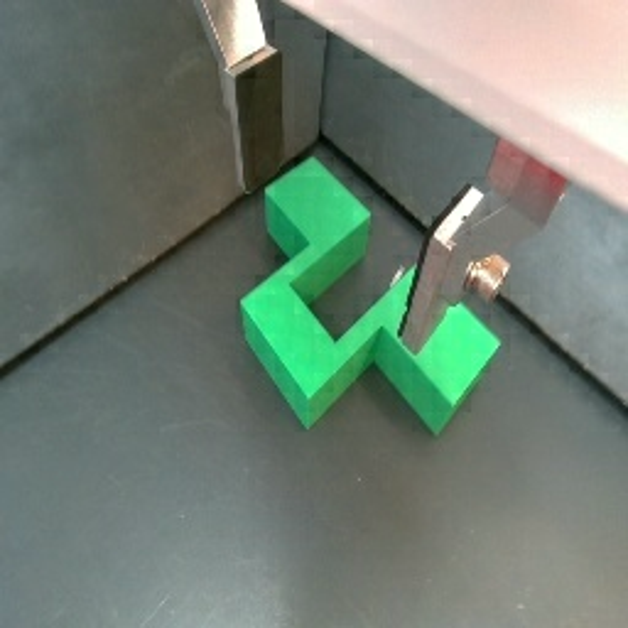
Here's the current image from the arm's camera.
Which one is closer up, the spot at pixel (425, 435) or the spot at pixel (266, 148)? The spot at pixel (266, 148), it seems.
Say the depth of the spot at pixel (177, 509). That's 19.8 centimetres.
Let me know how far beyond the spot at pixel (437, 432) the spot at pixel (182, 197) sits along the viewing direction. About 5.3 centimetres.
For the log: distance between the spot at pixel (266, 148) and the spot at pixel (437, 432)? Roughly 14.9 centimetres.
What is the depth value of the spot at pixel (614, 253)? I'd estimate 20.9 centimetres.
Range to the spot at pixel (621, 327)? It's roughly 22.5 centimetres from the lens.
